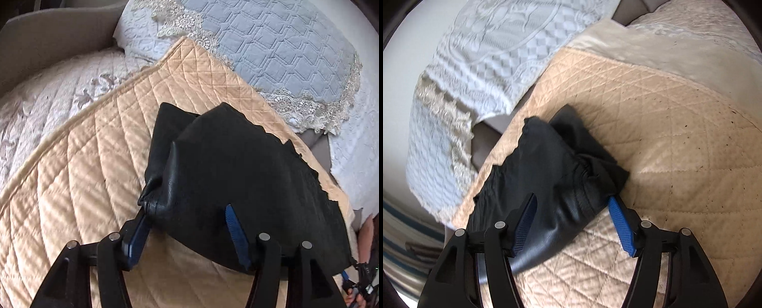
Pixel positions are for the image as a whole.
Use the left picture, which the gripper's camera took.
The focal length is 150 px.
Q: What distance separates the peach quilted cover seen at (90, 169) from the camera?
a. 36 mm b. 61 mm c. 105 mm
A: c
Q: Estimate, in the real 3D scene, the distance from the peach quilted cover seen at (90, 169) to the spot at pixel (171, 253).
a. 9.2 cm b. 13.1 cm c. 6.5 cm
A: a
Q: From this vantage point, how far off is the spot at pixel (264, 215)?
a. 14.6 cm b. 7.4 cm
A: a
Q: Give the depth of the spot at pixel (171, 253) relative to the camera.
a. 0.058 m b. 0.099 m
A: b
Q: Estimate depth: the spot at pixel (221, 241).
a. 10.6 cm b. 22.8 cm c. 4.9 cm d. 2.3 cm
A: a
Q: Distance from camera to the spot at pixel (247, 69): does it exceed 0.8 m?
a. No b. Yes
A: a
